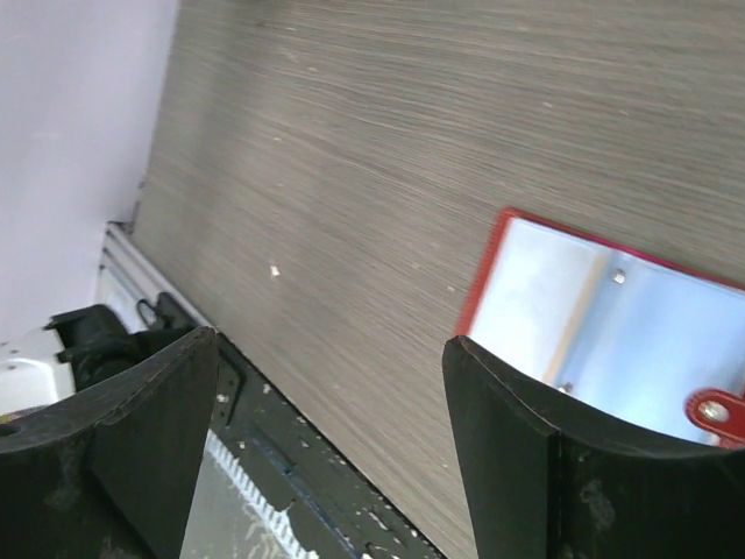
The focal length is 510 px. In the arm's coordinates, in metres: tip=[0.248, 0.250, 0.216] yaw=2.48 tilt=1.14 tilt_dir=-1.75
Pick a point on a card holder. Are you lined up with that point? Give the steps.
Card holder: pixel (651, 338)
Going straight down, the gripper lands at: (576, 325)
Offset right in the picture ≈ 0.037 m
Offset up in the picture ≈ -0.005 m
Picture right, in the arm's axes = (cos(yaw), sin(yaw)) = (cos(2.48), sin(2.48)) = (-0.789, 0.614)
Picture up, in the arm's axes = (-sin(yaw), cos(yaw)) = (-0.614, -0.789)
Move = offset right × picture right + offset up × picture up = 0.037 × (-0.789, 0.614) + (-0.005) × (-0.614, -0.789) = (-0.026, 0.027) m
New position = tip + move = (0.248, 0.250) + (-0.026, 0.027) = (0.222, 0.277) m
Length of the move = √((-0.026)² + 0.027²) = 0.037 m
Lined up (within 0.02 m)? 0.037 ≥ 0.02, so no
